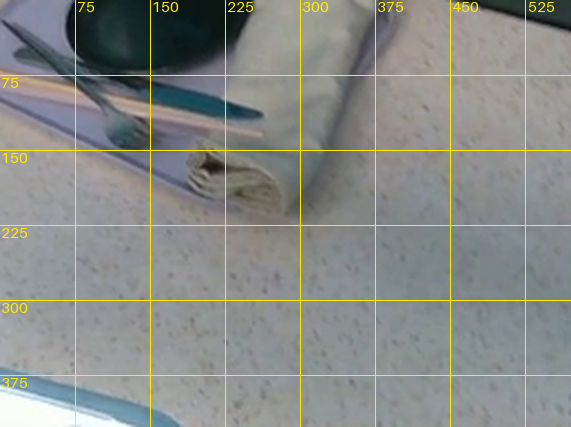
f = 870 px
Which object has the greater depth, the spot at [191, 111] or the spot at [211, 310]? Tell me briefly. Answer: The spot at [191, 111].
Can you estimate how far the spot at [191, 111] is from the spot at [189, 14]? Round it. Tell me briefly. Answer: That's roughly 0.10 meters.
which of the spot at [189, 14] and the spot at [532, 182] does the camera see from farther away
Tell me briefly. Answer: The spot at [189, 14] is more distant.
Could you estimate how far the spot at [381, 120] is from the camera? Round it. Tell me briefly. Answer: Depth: 0.60 meters.
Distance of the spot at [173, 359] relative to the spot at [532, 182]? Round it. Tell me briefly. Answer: 0.24 meters or so.
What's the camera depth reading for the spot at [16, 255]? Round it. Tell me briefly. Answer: Approximately 0.56 meters.
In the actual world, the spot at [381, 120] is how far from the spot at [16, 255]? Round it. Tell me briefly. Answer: Just about 0.26 meters.
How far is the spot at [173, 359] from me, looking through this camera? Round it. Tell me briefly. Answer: It's 0.51 meters away.
